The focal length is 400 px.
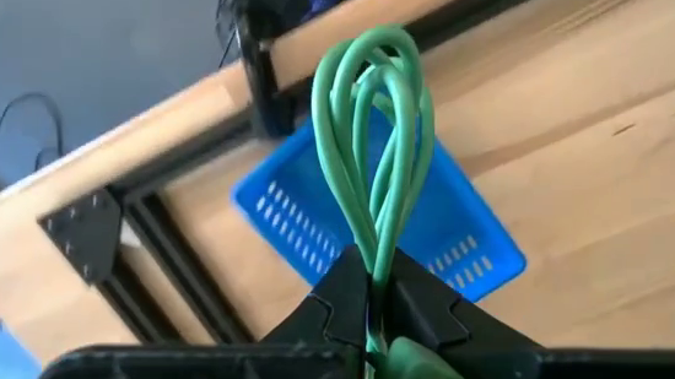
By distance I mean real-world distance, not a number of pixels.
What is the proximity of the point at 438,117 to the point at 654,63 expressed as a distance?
0.142 meters

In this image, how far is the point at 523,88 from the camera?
262 millimetres

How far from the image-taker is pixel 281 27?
0.797 feet

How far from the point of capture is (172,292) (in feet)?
0.993

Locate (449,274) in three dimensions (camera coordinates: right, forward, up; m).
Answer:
(0.077, 0.271, -0.058)

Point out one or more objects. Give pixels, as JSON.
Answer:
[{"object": "green cable", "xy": [381, 139]}]

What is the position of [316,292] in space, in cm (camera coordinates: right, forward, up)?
(-0.4, 7.7, -2.0)

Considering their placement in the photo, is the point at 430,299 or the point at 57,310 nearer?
the point at 430,299

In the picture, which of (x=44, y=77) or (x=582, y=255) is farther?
(x=44, y=77)

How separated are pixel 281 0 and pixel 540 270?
0.268 m

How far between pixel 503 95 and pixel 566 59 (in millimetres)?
44

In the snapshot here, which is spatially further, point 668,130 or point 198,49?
point 198,49

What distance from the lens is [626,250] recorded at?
29.8 centimetres

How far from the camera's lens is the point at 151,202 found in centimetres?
27.8

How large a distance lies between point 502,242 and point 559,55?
12.6cm

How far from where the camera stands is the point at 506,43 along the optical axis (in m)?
0.254

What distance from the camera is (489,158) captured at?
0.278 m

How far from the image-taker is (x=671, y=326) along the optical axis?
1.046ft
